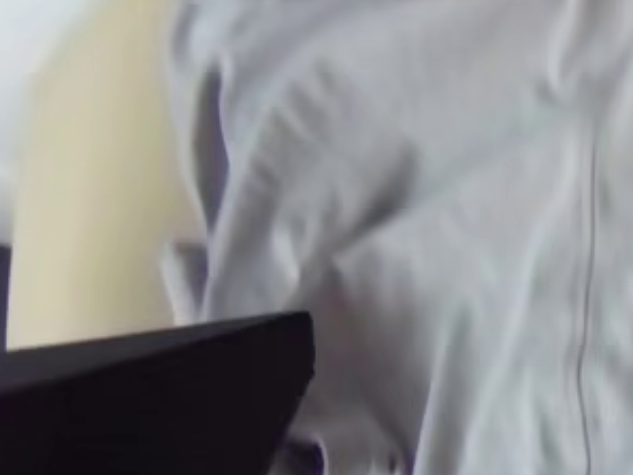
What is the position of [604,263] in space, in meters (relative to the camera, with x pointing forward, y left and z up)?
(0.235, -0.096, -0.010)

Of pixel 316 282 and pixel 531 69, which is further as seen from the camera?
pixel 316 282

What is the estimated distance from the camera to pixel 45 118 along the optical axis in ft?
2.59

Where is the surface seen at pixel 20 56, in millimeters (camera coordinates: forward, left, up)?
(809, 365, 197)

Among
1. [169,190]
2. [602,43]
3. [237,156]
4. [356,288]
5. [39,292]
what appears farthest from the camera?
[39,292]

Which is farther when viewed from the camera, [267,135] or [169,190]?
[169,190]

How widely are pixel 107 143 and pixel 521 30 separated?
41.8 cm

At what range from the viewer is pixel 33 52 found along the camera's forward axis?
796 millimetres

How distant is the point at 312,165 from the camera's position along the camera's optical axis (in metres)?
0.35

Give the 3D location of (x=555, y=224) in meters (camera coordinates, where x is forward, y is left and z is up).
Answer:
(0.253, -0.085, 0.004)

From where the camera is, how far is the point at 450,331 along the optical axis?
284mm

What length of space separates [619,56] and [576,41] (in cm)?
2.1

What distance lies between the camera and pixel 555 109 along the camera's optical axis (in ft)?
0.85

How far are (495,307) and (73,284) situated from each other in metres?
0.45

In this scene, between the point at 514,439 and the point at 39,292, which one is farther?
the point at 39,292

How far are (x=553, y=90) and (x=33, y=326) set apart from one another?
23.46 inches

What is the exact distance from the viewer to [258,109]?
0.37 m

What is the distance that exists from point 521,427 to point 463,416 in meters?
0.03

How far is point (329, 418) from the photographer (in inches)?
11.80

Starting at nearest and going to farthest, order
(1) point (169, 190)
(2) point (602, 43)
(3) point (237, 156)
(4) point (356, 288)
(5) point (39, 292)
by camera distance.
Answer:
(2) point (602, 43) → (4) point (356, 288) → (3) point (237, 156) → (1) point (169, 190) → (5) point (39, 292)

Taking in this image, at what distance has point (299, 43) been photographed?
36.7 centimetres

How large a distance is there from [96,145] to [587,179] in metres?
0.48

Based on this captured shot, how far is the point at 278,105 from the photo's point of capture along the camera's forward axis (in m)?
0.36
